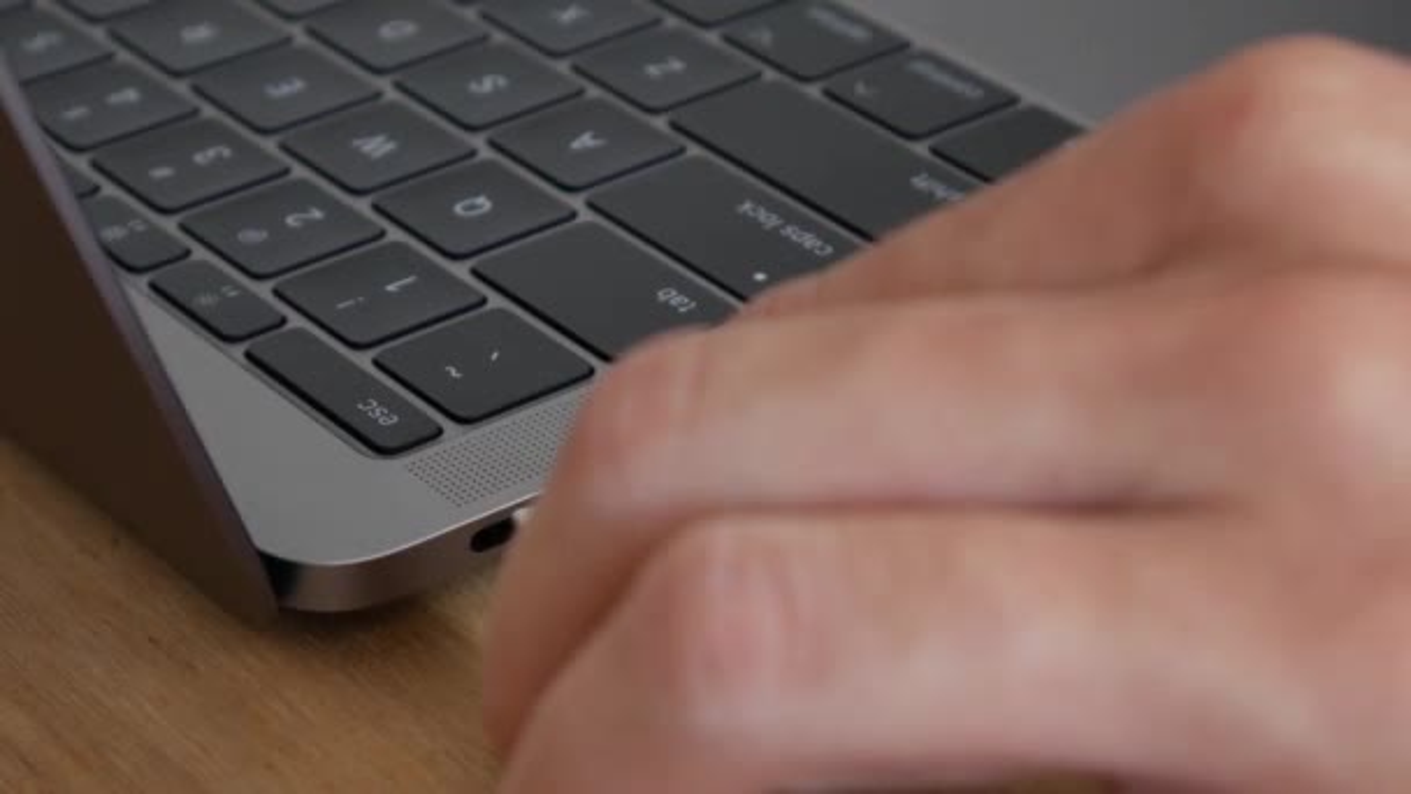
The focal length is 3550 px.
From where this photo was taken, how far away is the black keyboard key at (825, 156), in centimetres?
44.1cm
